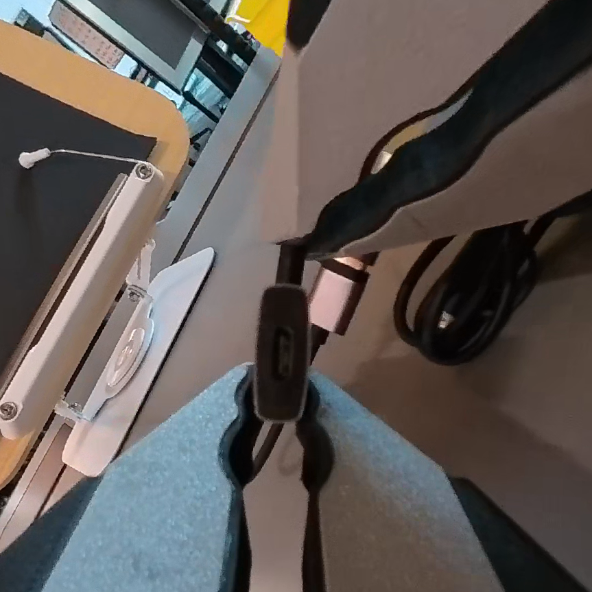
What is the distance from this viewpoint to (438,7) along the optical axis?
0.088 metres

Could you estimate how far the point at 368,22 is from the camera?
3.60 inches

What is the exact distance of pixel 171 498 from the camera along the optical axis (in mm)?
84

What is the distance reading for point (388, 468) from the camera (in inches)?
3.66

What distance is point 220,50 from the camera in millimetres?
1090

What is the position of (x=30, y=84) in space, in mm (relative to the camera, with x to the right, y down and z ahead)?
(-200, -148, 456)

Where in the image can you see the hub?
[280, 341]

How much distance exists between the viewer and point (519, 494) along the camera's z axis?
149 mm

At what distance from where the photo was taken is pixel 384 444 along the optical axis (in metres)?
0.100

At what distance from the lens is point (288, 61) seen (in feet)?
0.333

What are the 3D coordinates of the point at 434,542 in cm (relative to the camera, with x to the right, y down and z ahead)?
(2.1, 3.7, 7.7)
